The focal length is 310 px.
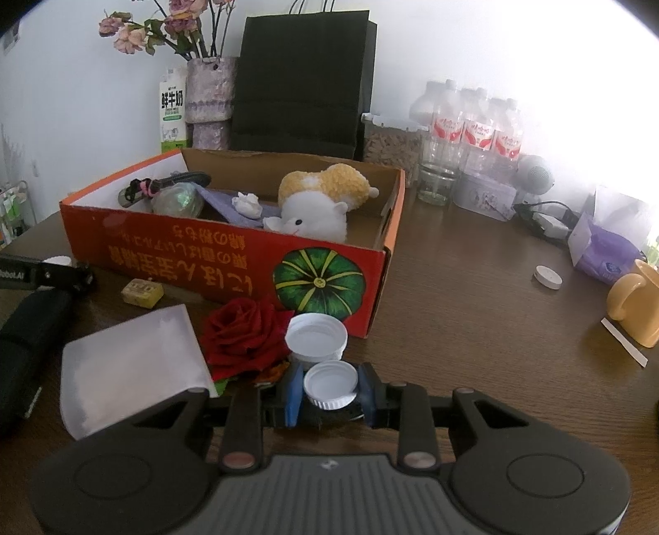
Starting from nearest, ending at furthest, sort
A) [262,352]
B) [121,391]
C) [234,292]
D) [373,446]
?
[121,391]
[373,446]
[262,352]
[234,292]

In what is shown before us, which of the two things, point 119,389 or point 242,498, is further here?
point 119,389

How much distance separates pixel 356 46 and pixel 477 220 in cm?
35.8

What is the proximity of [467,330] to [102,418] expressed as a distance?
10.12 inches

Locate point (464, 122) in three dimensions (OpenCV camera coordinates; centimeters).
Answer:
(25.5, -28.3, 50.4)

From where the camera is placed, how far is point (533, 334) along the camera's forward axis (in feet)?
0.76

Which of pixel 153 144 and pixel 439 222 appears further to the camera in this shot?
pixel 153 144

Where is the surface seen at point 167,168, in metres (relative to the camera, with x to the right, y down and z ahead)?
(-0.232, -0.148, 0.384)

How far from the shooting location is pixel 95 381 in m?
0.11

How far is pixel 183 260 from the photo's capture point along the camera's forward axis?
21.2 cm

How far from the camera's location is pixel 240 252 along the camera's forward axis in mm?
195

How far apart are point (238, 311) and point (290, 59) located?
1.672 ft

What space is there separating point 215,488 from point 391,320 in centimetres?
20.5

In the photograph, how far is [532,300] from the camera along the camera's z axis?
277 mm

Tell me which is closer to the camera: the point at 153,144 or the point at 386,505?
the point at 386,505

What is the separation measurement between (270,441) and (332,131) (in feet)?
1.67

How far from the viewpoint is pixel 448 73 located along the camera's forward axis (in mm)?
497

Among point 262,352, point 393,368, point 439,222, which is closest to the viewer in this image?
point 262,352

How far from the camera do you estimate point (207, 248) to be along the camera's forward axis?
200mm

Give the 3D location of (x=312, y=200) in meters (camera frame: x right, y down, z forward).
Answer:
(-0.016, -0.066, 0.295)

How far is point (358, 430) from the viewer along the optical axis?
0.15 m

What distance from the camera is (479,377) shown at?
0.619ft

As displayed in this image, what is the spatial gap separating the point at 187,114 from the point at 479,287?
2.124 feet
